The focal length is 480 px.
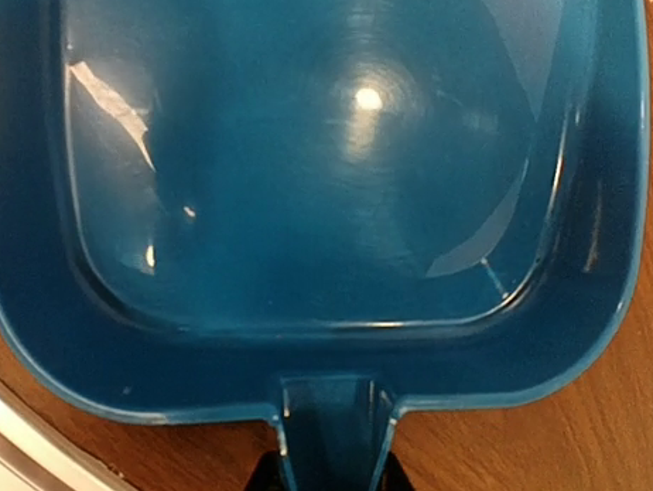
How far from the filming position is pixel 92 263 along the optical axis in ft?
0.280

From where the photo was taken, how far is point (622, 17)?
0.264 ft

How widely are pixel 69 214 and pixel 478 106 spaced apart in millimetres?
82

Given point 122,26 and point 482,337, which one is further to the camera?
point 482,337

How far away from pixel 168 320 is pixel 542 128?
0.087 meters

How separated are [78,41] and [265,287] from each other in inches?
2.31

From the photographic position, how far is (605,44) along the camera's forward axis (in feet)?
0.281

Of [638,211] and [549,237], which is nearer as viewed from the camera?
[638,211]

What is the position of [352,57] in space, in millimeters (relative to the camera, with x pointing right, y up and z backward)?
(5, 34, -83)

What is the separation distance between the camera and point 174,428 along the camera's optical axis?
102 mm

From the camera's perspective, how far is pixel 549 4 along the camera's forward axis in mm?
86

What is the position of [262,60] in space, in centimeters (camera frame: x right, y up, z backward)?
(-1.1, 3.3, -8.0)

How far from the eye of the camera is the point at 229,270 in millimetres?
90

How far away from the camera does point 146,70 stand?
0.077 metres

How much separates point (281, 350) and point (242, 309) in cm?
1.1

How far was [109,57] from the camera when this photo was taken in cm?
7.5

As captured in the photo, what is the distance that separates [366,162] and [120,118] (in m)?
0.046

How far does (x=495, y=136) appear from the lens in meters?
0.092

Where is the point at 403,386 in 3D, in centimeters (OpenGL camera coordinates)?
(1.2, -2.3, -7.5)

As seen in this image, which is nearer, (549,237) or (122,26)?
(122,26)

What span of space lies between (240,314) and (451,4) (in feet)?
0.241
